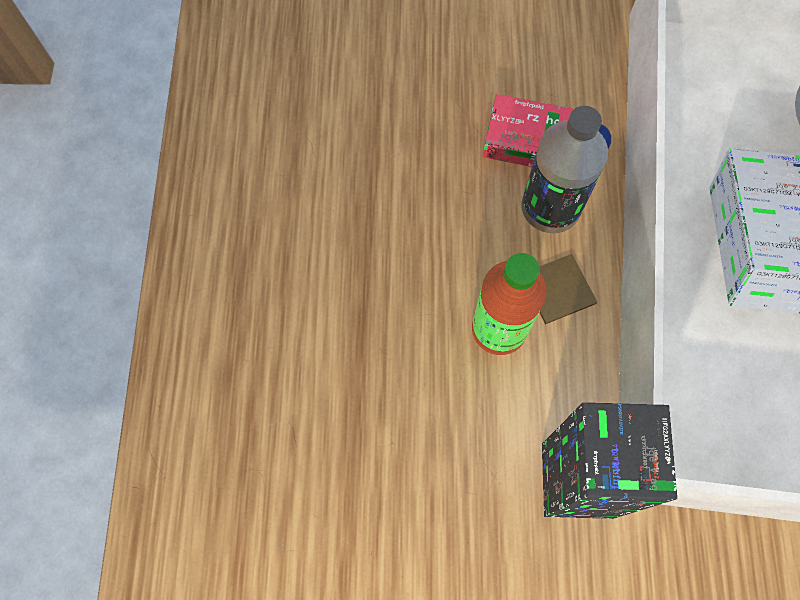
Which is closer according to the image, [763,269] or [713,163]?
[763,269]

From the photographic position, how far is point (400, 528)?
2.518 feet

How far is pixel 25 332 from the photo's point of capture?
173.5 cm

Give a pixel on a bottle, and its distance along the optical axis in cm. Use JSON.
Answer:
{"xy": [565, 171], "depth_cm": 75.7}

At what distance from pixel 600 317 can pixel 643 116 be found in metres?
0.224

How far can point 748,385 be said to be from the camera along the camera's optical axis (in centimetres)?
81.3

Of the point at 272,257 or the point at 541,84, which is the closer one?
the point at 272,257

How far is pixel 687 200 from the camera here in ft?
2.911

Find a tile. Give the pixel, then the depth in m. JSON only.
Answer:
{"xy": [564, 289], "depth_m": 0.848}

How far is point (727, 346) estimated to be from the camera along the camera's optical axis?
828 mm

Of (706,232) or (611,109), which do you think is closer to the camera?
(706,232)

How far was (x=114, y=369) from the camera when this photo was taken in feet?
5.594

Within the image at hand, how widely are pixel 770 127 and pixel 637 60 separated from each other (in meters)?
0.179

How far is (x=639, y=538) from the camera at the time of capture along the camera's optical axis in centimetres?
76.4

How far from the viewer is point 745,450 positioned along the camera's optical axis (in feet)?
2.591

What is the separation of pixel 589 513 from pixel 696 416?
17.1 centimetres

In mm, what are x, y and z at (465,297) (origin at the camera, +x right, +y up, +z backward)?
(72, 3, -851)

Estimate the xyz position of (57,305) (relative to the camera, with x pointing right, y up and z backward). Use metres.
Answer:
(-0.775, -0.012, -1.757)

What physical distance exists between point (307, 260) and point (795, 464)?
0.552 m
